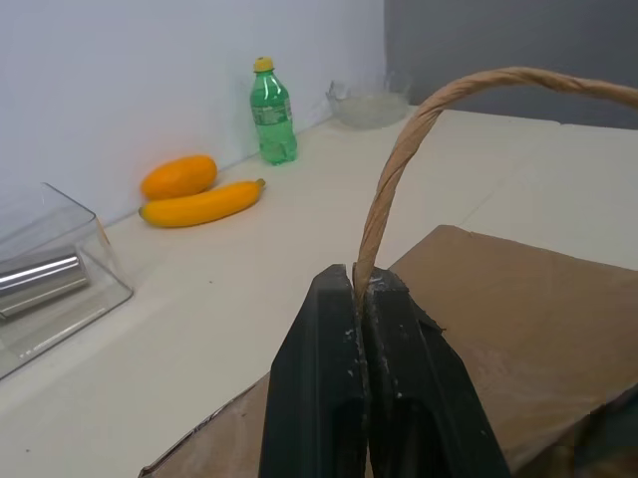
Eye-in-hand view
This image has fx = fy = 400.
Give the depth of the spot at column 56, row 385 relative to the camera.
12.7 inches.

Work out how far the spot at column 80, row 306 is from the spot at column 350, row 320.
16.4 inches.

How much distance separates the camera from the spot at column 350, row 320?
2.7 inches.

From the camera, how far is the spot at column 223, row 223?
20.1 inches.

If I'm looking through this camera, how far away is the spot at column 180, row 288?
16.0 inches.

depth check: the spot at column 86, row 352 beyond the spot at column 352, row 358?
Yes.

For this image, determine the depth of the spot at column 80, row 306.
15.7 inches.

